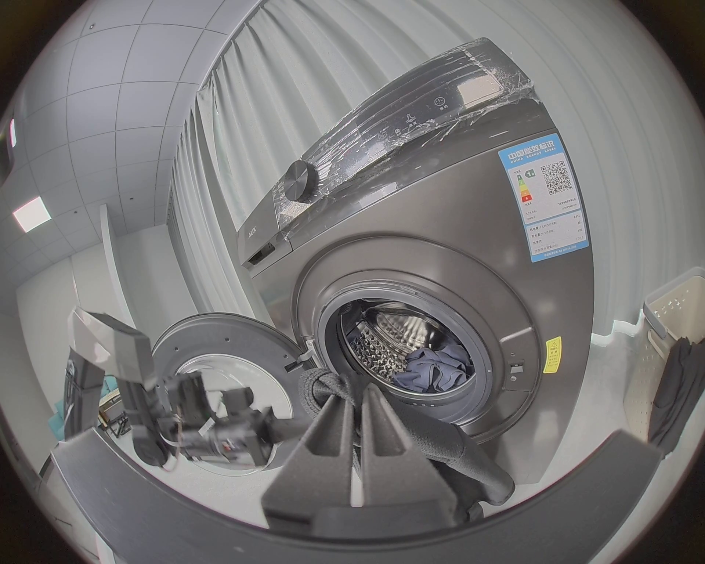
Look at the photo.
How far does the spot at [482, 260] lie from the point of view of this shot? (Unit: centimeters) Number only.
17.0
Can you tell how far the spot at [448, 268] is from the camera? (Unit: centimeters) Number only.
20.1
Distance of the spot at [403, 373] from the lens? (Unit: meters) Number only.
0.448
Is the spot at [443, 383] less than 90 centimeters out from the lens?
Yes
